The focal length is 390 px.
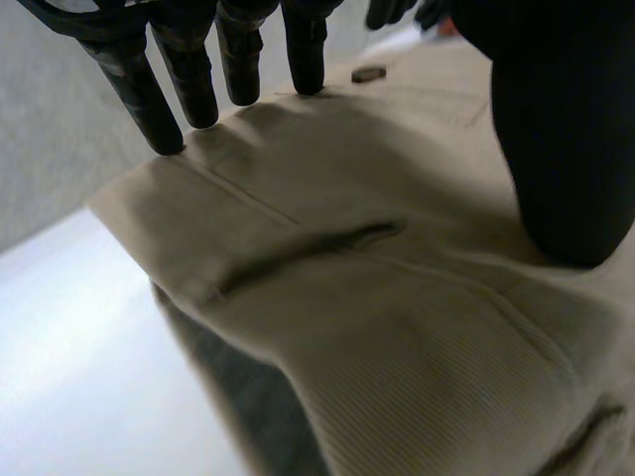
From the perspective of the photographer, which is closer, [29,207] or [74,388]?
[74,388]

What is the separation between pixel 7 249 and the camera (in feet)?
1.726

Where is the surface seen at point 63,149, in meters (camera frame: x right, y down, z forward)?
(-0.353, -0.127, 0.533)

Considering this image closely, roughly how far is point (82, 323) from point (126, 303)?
36 millimetres

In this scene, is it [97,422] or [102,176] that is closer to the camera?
[97,422]

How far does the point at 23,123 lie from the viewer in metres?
0.502

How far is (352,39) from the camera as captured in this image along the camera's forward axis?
741 mm

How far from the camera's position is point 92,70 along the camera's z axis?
52.9 cm

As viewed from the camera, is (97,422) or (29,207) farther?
(29,207)

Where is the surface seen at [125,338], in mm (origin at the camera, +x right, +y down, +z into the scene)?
(-120, 61, 241)

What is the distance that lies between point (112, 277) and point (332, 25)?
60.5 cm

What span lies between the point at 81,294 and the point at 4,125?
1.071 feet

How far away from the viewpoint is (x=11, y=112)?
1.620ft

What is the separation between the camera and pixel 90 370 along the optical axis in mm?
227

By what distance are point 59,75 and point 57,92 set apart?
0.022m

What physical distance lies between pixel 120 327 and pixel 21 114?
1.370 ft

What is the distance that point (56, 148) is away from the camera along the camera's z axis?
1.733 ft

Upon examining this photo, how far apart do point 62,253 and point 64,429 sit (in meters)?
0.328

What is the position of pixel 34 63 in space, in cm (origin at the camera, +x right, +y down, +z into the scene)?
(-36.4, -22.7, 49.4)

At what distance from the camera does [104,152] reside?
1.843ft

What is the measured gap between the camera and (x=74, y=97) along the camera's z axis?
0.526m
